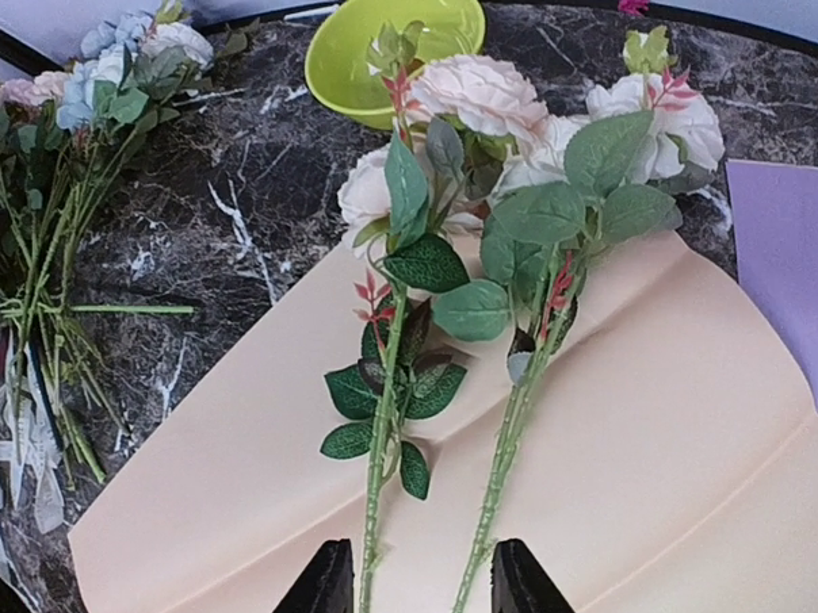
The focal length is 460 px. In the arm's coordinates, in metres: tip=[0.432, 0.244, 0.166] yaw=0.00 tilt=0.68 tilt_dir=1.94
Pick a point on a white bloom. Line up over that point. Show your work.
White bloom: pixel (176, 34)
Spot straight below the gripper: (500, 477)
Gap right in the picture ~ -0.244 m
Gap up in the picture ~ 0.337 m
Picture right, in the arm's axes = (cos(yaw), sin(yaw)) = (cos(0.00), sin(0.00)) = (1.000, 0.000)
Picture up, in the arm's axes = (-sin(yaw), cos(yaw)) = (0.000, 1.000)
Move = gap right * picture right + gap up * picture up = -0.244 * (1.000, 0.000) + 0.337 * (0.000, 1.000) = (-0.244, 0.337) m
Goal = tip + move = (0.432, 0.244) + (-0.244, 0.337) = (0.188, 0.581) m
Length of the move = sqrt((-0.244)**2 + 0.337**2) = 0.416 m
Lined up before moving (within 0.02 m)? 0.416 >= 0.02, so no
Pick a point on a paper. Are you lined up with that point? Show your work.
Paper: pixel (799, 215)
Spot straight below the gripper: (500, 477)
Gap right in the picture ~ 0.183 m
Gap up in the picture ~ 0.131 m
Picture right, in the arm's axes = (cos(yaw), sin(yaw)) = (cos(0.00), sin(0.00)) = (1.000, 0.000)
Picture up, in the arm's axes = (-sin(yaw), cos(yaw)) = (0.000, 1.000)
Move = gap right * picture right + gap up * picture up = 0.183 * (1.000, 0.000) + 0.131 * (0.000, 1.000) = (0.183, 0.131) m
Goal = tip + move = (0.432, 0.244) + (0.183, 0.131) = (0.615, 0.375) m
Length of the move = sqrt(0.183**2 + 0.131**2) = 0.225 m
Lined up (within 0.02 m)? 0.225 >= 0.02, so no
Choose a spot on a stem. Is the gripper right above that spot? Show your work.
Stem: pixel (386, 405)
Spot straight below the gripper: (500, 477)
Gap right in the picture ~ -0.056 m
Gap up in the picture ~ 0.037 m
Picture right, in the arm's axes = (cos(yaw), sin(yaw)) = (cos(0.00), sin(0.00)) = (1.000, 0.000)
Picture up, in the arm's axes = (-sin(yaw), cos(yaw)) = (0.000, 1.000)
Move = gap right * picture right + gap up * picture up = -0.056 * (1.000, 0.000) + 0.037 * (0.000, 1.000) = (-0.056, 0.037) m
Goal = tip + move = (0.432, 0.244) + (-0.056, 0.037) = (0.376, 0.281) m
Length of the move = sqrt((-0.056)**2 + 0.037**2) = 0.067 m
Lined up (within 0.02 m)? 0.067 >= 0.02, so no
